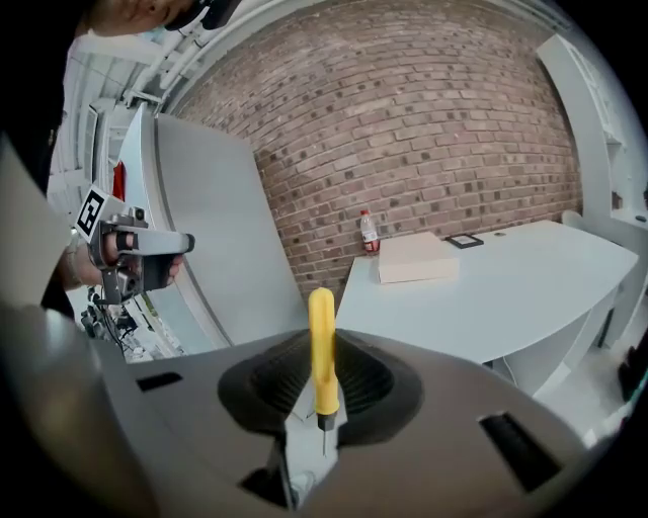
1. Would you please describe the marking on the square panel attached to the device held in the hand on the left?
It has a black-and-white, blocky square pattern like a printed tag.
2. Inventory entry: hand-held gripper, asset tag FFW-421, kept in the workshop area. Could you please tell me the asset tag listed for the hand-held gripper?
The asset tag listed for the hand-held gripper is FFW-421.
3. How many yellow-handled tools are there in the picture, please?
Just one
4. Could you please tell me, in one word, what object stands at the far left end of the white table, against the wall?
Bottle
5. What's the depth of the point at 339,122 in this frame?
Roughly 59.7 centimeters.
